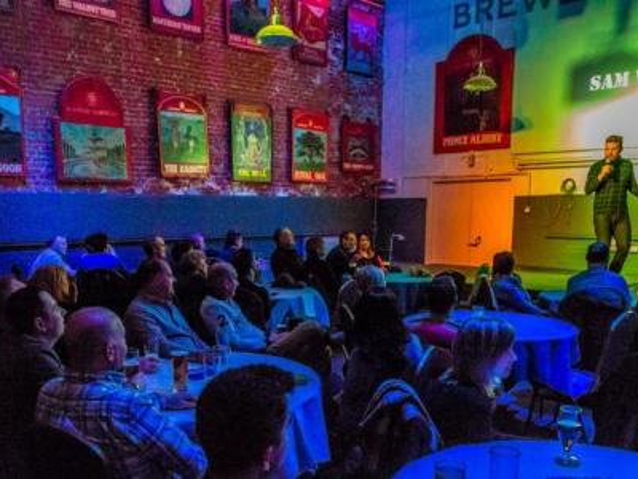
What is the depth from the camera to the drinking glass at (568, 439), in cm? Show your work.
Edge pixels: (570, 404), (569, 467)
Real size across the view ≈ 20.2 cm
Size in the image = √((570 - 569)² + (467 - 404)²) = 63 px
Focal length ≈ 560 px
Distance from the camera = focal length × real size / size in the image = 560 × 20.2 / 63 = 179.6 cm
